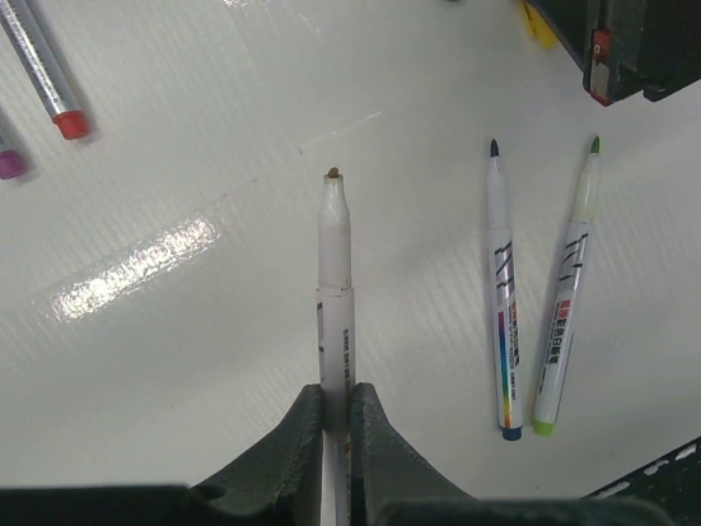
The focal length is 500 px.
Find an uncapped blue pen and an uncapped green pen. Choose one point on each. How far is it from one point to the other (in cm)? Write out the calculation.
Uncapped blue pen: at (503, 292), depth: about 21.3 cm
Uncapped green pen: at (565, 292), depth: about 21.8 cm
Difference in the image plane: about 2.9 cm
Depth difference = 21.8 - 21.3 = 0.5 cm
Distance = sqrt(difference in the image plane^2 + depth difference^2) = sqrt(2.9^2 + 0.5^2) = 2.9 cm
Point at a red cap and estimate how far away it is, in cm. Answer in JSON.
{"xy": [69, 122], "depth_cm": 17.7}
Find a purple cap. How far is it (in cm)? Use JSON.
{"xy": [4, 162], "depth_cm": 17.8}
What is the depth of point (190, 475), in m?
0.225
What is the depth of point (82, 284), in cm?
19.9
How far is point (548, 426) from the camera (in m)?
0.231
